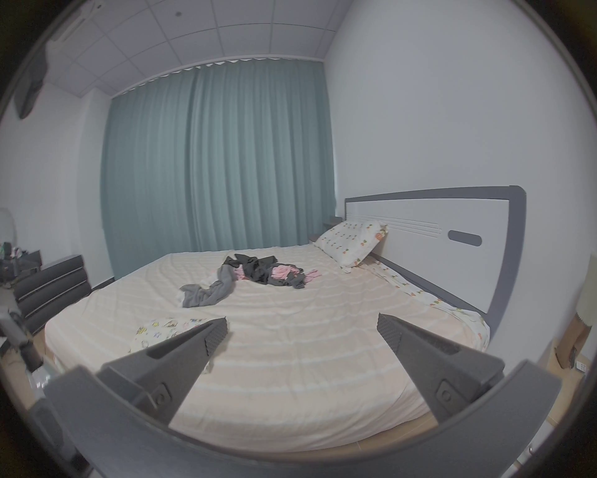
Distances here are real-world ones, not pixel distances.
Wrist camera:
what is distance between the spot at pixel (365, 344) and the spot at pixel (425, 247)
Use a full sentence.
A straight line from the spot at pixel (365, 344) to the spot at pixel (425, 247) would be 56 cm long.

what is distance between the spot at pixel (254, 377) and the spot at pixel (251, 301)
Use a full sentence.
A straight line from the spot at pixel (254, 377) to the spot at pixel (251, 301) would be 37 cm long.

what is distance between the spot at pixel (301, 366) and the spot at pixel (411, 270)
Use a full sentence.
A straight line from the spot at pixel (301, 366) to the spot at pixel (411, 270) would be 74 cm long.

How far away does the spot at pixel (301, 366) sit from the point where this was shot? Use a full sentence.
From the viewpoint of this photo, the spot at pixel (301, 366) is 34 cm away.

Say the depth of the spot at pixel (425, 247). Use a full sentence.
In this image, the depth of the spot at pixel (425, 247) is roughly 65 cm.

